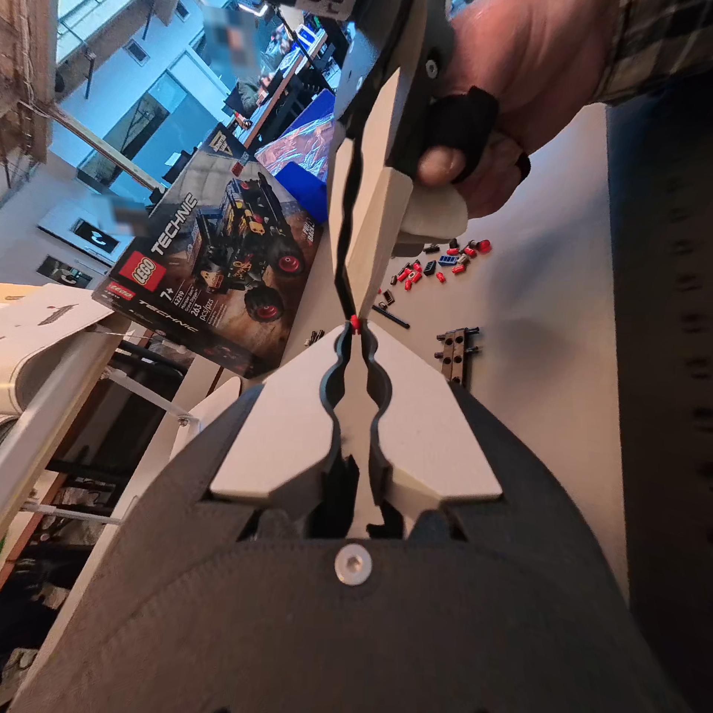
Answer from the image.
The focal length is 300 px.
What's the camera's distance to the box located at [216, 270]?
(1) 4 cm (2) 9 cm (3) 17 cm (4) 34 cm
4
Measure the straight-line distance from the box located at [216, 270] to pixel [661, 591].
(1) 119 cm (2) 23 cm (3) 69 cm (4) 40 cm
4
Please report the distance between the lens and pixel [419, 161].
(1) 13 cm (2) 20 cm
1
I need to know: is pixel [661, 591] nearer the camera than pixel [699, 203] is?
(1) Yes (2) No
1
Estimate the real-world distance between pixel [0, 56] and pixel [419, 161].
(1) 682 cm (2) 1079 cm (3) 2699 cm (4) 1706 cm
1
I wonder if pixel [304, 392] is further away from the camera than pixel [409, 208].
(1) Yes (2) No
2
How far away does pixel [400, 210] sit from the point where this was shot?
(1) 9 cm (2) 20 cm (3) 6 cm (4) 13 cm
4
